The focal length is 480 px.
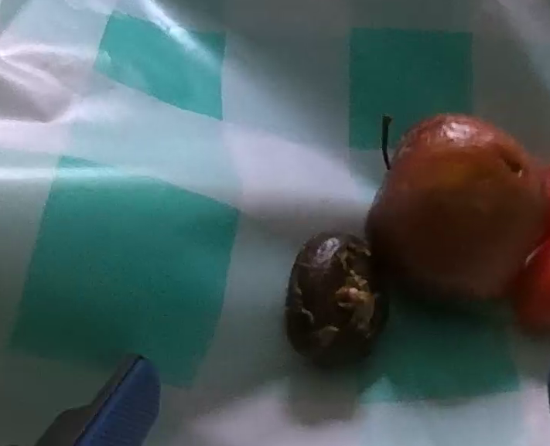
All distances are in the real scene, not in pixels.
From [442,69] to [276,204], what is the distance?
10.6cm

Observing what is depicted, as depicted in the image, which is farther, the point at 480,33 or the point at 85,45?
the point at 480,33

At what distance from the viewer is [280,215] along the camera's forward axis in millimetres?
154

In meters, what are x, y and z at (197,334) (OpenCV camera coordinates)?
(-0.023, 0.031, 0.133)

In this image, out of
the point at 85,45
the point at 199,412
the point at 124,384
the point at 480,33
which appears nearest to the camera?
the point at 124,384

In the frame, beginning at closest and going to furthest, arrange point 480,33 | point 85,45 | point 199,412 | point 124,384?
point 124,384 → point 199,412 → point 85,45 → point 480,33

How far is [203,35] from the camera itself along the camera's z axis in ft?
0.677

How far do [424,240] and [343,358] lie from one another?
45 mm

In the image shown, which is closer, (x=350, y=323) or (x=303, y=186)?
(x=350, y=323)

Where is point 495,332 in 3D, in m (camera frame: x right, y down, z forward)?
(0.079, 0.041, 0.157)

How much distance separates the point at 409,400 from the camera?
14.3cm

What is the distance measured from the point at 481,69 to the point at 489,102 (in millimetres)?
16

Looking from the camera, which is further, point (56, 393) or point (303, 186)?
point (303, 186)

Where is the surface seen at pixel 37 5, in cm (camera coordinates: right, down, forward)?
(-9.7, -8.4, 15.7)

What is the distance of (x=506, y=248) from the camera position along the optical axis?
0.138m

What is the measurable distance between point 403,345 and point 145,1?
0.614 ft

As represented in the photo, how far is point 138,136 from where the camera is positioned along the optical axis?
0.144 metres

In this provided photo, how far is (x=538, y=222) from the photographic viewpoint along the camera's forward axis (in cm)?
13.9

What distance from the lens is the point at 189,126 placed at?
0.549 feet

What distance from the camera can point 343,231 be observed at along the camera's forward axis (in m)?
0.160

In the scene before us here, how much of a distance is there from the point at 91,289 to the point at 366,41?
157mm

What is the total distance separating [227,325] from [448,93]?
5.49 inches

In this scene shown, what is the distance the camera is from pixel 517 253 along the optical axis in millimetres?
140
